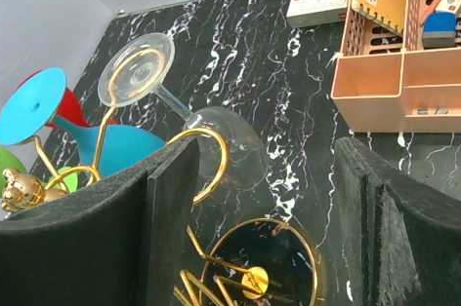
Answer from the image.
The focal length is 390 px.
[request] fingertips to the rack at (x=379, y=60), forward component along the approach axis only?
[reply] Around 10.2 in
